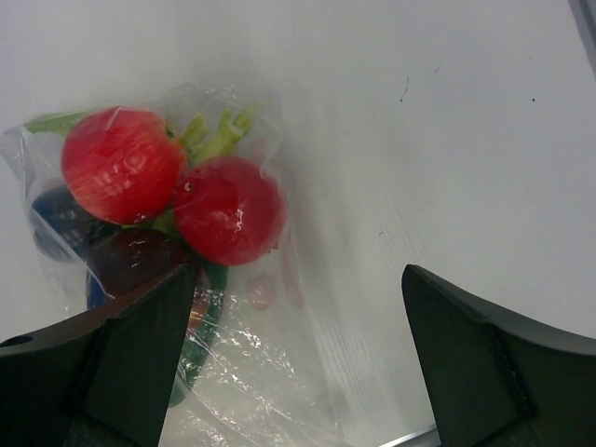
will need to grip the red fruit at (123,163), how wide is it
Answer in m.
About 0.071 m.
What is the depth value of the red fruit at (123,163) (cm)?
About 22.5 cm.
